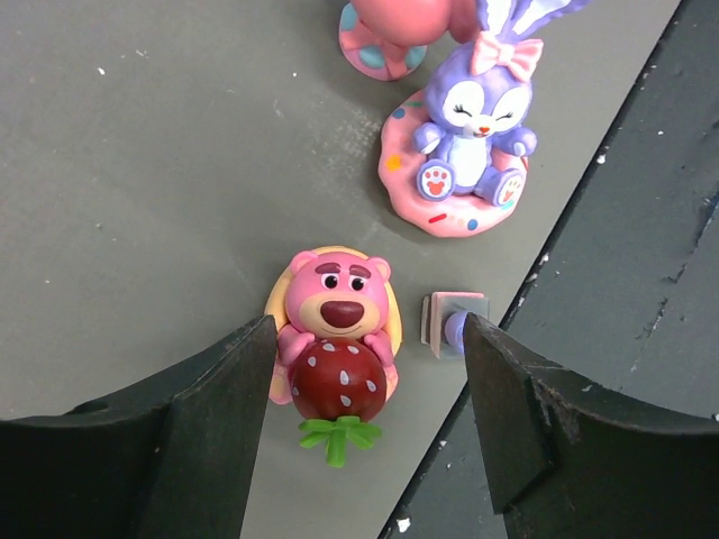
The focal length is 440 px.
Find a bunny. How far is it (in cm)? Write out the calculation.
Position in the image: (478, 92)
Edges: (434, 73), (528, 107)
Size in pixels = √((528 − 434)² + (107 − 73)²) = 100 px
Real size ≈ 3.4 cm
Depth = focal length × real size ÷ size in pixels = 440 × 3.4 ÷ 100 = 15.0 cm
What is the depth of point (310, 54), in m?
0.180
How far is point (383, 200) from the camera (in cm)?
18.6
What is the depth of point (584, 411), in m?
0.069
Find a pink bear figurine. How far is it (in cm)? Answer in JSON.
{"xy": [385, 34], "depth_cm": 15.1}
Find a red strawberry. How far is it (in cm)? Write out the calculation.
Position in the image: (338, 384)
Edges: (338, 338), (338, 466)
Size in pixels = 466 − 338 = 128 px
Real size ≈ 3.8 cm
Depth = focal length × real size ÷ size in pixels = 440 × 3.8 ÷ 128 = 13.1 cm
